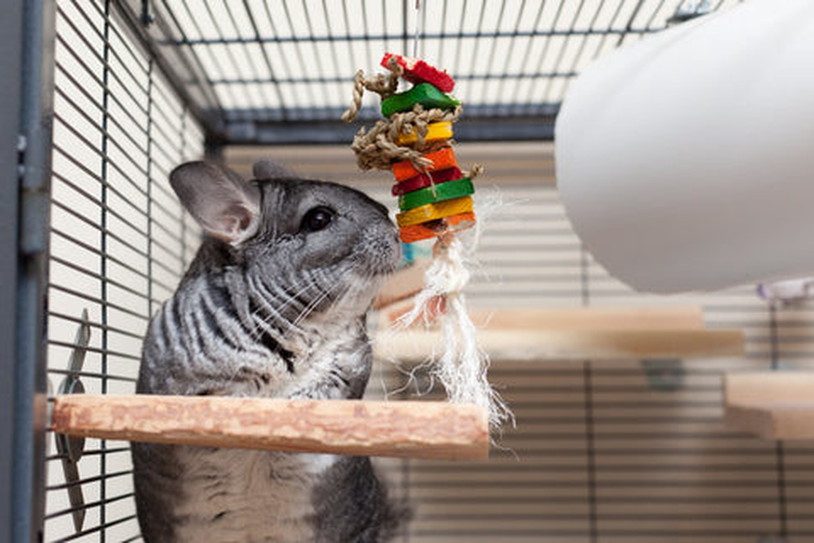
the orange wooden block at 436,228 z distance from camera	22.7 in
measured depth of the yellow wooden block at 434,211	22.3 in
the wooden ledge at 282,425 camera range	21.3 in
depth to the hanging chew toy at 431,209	22.3 in
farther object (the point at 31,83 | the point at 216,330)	the point at 216,330
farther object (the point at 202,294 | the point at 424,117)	the point at 202,294
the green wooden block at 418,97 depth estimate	22.3 in
